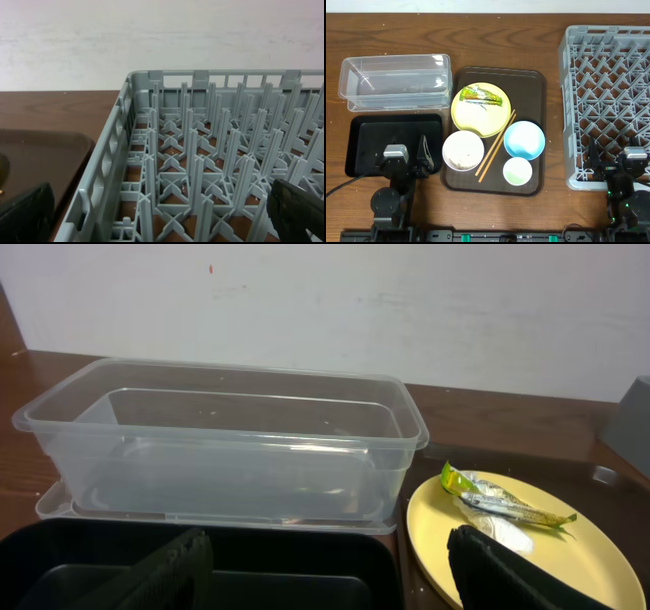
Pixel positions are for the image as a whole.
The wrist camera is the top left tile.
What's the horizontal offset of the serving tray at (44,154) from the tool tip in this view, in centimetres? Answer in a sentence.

Centering the tool tip on the serving tray at (44,154) calls for a sideways translation of 20 centimetres to the left.

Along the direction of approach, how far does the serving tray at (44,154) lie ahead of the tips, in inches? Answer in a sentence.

The approach-axis offset between the TCP and the serving tray at (44,154) is 10 inches.

